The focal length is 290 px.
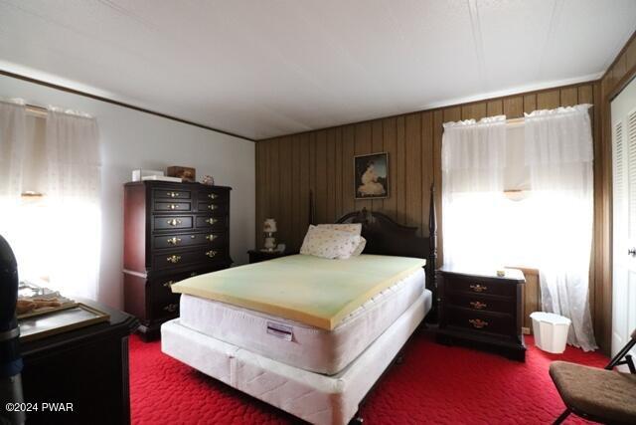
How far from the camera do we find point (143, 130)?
333cm

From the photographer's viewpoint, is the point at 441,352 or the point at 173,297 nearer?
the point at 441,352

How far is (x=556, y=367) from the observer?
152 centimetres

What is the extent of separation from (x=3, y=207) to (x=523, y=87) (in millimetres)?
4630

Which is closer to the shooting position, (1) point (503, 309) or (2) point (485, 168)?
(1) point (503, 309)

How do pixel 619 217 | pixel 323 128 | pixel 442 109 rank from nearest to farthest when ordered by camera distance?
pixel 619 217, pixel 442 109, pixel 323 128

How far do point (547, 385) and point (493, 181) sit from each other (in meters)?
1.79

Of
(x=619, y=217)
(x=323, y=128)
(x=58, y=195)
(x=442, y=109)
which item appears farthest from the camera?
(x=323, y=128)

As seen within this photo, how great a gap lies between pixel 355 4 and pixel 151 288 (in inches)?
116

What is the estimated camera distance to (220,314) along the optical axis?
192 cm

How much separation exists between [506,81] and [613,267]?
1.79 meters

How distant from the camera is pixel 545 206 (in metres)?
2.74

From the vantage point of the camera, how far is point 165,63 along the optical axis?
231 centimetres

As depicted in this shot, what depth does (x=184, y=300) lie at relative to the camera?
215 cm

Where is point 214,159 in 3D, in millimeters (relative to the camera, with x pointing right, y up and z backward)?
(-1479, 750, -4141)

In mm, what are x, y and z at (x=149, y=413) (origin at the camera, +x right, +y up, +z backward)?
(-1022, -1217, -1764)

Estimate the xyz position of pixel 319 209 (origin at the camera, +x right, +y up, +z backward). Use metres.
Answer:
(0.02, 0.04, -4.12)

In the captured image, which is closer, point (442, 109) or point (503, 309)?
point (503, 309)

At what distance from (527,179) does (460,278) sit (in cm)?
125

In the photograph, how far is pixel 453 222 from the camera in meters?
3.12

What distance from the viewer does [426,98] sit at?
3.03 m

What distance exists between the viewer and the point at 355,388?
153 centimetres

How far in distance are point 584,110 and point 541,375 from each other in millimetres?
2284
